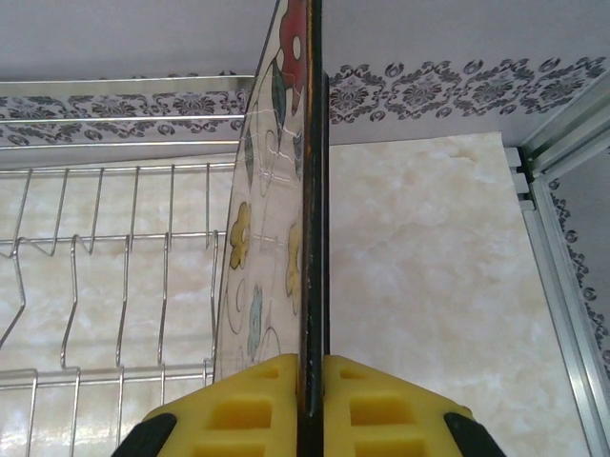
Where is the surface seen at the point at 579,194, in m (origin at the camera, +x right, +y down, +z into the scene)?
(0.268, -0.037, 0.361)

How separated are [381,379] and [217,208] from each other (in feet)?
0.924

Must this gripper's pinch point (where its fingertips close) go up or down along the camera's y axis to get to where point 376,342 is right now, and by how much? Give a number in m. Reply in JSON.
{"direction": "down", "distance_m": 0.056}

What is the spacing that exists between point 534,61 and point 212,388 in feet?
1.043

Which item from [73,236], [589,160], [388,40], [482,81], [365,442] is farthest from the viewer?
[589,160]

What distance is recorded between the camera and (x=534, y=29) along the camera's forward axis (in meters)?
0.245

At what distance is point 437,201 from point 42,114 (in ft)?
1.093

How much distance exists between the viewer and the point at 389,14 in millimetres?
224

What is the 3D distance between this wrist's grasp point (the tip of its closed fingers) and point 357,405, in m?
0.025

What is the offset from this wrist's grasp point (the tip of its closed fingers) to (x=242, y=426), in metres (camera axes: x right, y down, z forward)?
(-0.013, 0.002, -0.022)

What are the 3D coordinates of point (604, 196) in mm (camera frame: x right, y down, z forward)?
(272, -33, 337)

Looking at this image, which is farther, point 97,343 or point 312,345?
point 97,343

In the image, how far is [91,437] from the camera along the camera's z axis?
28.1 cm

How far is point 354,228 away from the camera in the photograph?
13.31 inches

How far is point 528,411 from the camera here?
301 mm

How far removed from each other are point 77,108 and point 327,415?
0.975 ft

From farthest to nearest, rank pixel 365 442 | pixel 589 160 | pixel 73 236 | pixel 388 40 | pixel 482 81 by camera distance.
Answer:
1. pixel 589 160
2. pixel 73 236
3. pixel 482 81
4. pixel 388 40
5. pixel 365 442

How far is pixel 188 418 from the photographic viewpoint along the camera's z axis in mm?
62

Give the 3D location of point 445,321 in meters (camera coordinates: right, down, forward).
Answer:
(0.120, 0.076, 0.319)

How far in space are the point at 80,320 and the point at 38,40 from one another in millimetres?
206

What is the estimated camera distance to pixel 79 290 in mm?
311

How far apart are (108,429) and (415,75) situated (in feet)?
1.165

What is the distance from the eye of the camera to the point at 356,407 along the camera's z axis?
70 mm

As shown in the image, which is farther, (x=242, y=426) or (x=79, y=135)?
(x=79, y=135)

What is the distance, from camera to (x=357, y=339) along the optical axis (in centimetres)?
31.1

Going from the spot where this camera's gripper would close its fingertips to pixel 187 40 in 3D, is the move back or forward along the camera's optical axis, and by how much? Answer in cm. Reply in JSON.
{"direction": "forward", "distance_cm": 13.3}

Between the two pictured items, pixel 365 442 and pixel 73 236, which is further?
pixel 73 236
